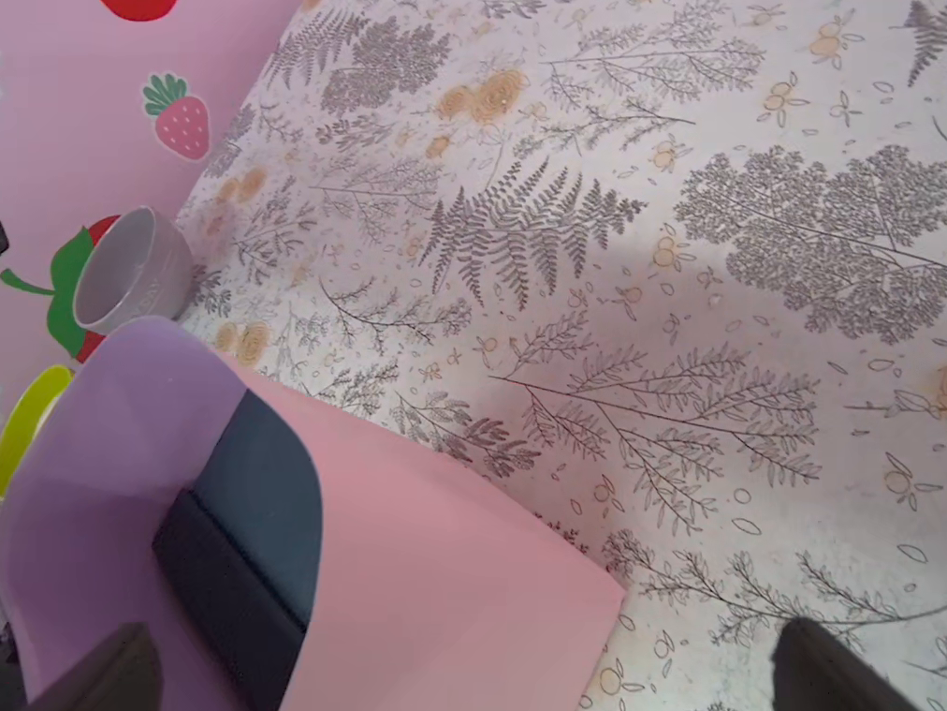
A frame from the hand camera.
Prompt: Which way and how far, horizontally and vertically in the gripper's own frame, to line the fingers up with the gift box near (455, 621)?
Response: Left: 0.1 in, down: 2.5 in.

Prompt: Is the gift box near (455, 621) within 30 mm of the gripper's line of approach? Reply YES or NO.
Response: NO.

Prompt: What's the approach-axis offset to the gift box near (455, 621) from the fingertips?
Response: 2.1 in.

